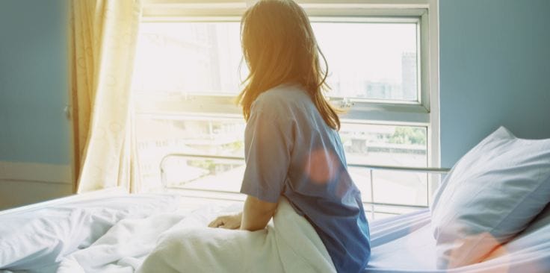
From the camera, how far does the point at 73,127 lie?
2490mm

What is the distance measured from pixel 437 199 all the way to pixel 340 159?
522 mm

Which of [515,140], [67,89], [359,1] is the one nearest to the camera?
[515,140]

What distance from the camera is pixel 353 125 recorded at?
232 cm

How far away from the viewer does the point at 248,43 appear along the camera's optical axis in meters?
1.14

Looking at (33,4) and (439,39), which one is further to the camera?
(33,4)

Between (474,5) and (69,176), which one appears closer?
(474,5)

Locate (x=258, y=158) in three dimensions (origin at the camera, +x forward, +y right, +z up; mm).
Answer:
(1030, -39, -53)

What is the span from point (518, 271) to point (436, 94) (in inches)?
47.7

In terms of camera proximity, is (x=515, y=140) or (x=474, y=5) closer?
(x=515, y=140)

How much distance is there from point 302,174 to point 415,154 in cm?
140

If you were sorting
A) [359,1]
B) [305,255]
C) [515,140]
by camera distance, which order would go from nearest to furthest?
[305,255], [515,140], [359,1]

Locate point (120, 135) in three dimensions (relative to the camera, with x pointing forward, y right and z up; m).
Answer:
(2.38, -0.86, 0.01)

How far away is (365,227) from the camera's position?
127 cm

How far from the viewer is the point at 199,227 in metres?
1.07

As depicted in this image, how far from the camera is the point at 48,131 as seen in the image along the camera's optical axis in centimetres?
277

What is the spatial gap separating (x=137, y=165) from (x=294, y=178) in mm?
1674

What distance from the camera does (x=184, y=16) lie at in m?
2.55

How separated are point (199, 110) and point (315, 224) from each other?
1629mm

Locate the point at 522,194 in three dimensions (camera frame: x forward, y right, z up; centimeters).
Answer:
(107, 62, -14)

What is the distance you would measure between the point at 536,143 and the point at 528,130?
0.62 metres

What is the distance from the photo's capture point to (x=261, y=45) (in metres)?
1.12

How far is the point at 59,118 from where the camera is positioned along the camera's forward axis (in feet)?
9.00
